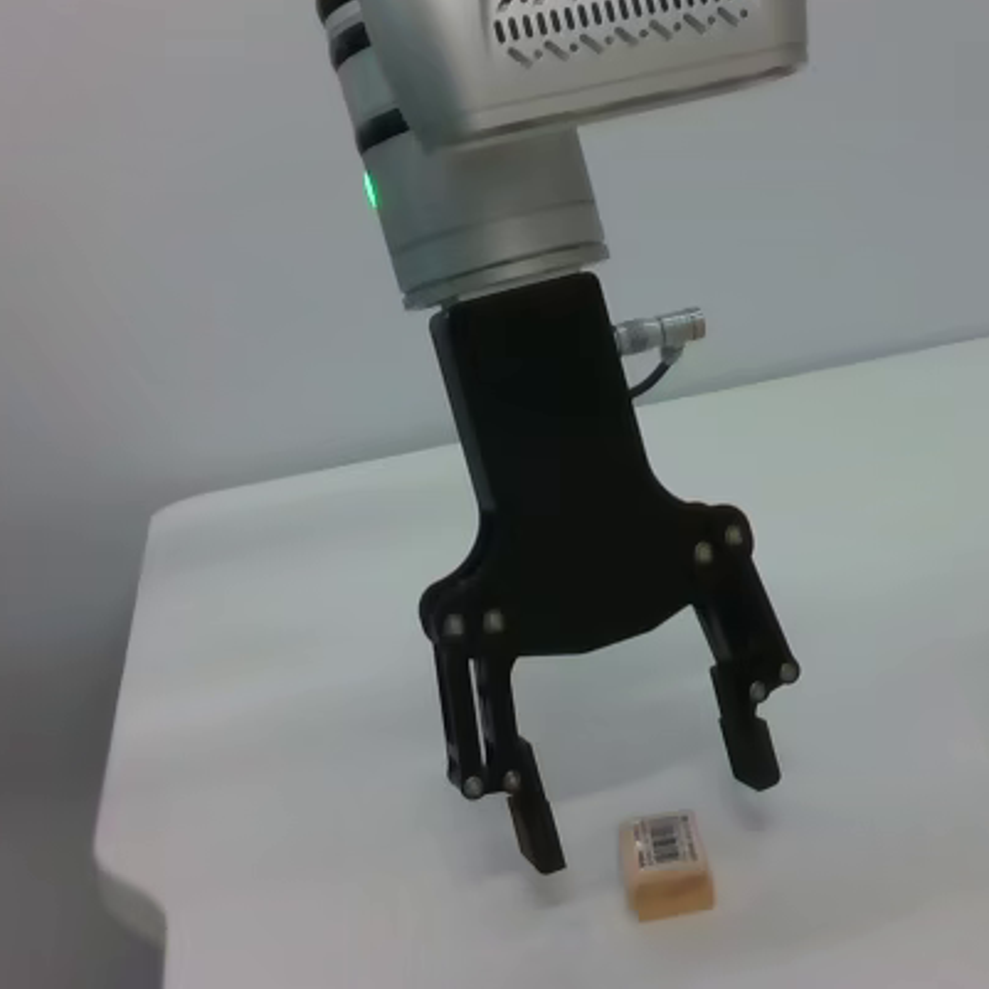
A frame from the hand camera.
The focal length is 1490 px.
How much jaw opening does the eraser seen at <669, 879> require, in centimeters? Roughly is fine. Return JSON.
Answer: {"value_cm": 2}
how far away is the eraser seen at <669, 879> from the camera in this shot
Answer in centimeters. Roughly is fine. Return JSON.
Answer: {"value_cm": 40}
